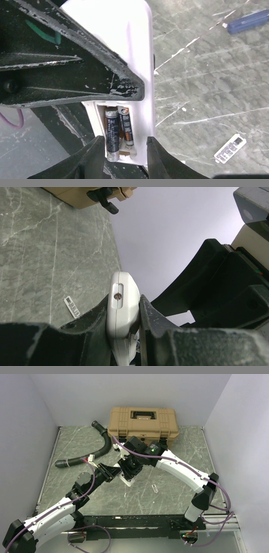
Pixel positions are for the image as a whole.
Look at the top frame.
**How far laterally do the gripper fingers have to travel to be aligned with the blue-handled screwdriver @ 255,19 in millimeters?**
172 millimeters right to line up with the blue-handled screwdriver @ 255,19.

**depth from camera for the blue-handled screwdriver @ 255,19
[millimeters]**
Estimated at 277 millimeters.

